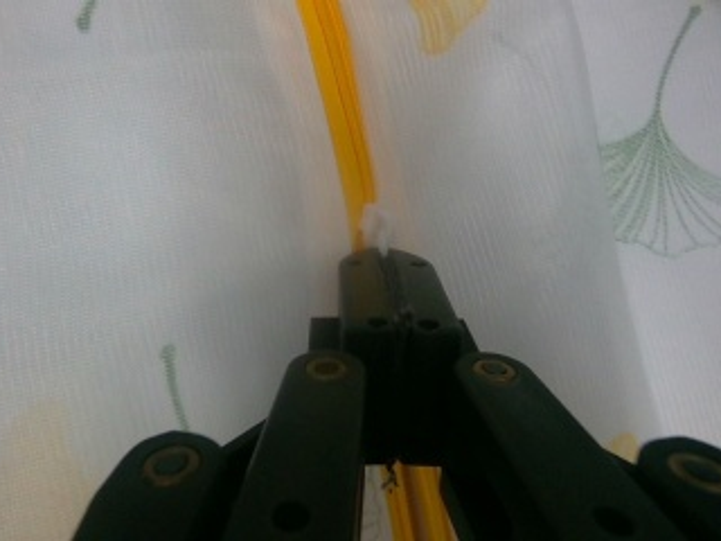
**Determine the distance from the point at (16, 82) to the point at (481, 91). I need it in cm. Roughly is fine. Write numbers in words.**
Eleven centimetres

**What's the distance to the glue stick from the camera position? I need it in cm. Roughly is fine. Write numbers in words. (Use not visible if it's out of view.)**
not visible

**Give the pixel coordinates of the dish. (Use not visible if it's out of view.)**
not visible

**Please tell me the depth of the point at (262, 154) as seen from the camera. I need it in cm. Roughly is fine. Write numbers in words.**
Ten centimetres

